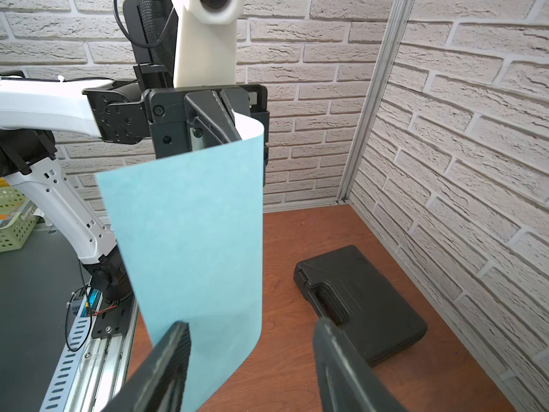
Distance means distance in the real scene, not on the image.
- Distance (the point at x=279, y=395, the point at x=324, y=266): 0.26m
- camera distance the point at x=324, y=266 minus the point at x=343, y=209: -0.29m
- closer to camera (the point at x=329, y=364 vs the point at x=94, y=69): the point at x=329, y=364
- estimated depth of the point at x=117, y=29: 0.50m
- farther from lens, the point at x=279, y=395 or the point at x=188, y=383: the point at x=279, y=395
